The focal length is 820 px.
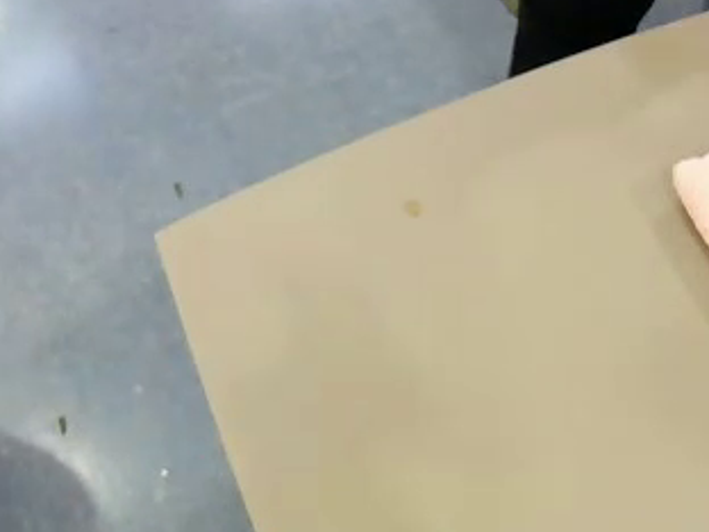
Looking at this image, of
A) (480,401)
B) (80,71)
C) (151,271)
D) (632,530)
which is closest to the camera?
(632,530)

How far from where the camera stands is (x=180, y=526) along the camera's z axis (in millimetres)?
1607

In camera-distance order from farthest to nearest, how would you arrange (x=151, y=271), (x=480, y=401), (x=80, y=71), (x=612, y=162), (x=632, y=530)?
(x=80, y=71)
(x=151, y=271)
(x=612, y=162)
(x=480, y=401)
(x=632, y=530)

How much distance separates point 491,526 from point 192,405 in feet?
3.705

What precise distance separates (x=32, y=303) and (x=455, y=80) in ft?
3.755

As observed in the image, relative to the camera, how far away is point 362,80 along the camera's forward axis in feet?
6.553

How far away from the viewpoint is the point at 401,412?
74.2 centimetres

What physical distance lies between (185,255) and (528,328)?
35.7cm

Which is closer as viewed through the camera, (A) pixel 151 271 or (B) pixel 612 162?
(B) pixel 612 162

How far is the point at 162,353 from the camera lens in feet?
5.817

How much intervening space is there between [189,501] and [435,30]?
126.9 cm

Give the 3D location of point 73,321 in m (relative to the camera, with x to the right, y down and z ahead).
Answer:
(-0.654, 0.118, 1.849)

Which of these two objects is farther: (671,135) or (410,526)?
(671,135)

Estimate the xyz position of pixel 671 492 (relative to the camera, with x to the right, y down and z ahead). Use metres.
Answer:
(0.280, 0.194, 0.670)

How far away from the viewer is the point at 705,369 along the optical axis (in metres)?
0.712

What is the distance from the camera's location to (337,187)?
33.61 inches

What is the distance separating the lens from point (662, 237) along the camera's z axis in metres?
0.774

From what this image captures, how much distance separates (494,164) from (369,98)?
1.176 m

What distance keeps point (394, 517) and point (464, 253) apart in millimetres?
263

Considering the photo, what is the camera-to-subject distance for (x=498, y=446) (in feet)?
2.345

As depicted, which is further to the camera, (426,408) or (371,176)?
(371,176)

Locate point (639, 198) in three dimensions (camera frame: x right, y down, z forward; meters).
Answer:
(0.285, -0.072, 0.796)

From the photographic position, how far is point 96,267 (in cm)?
189.9
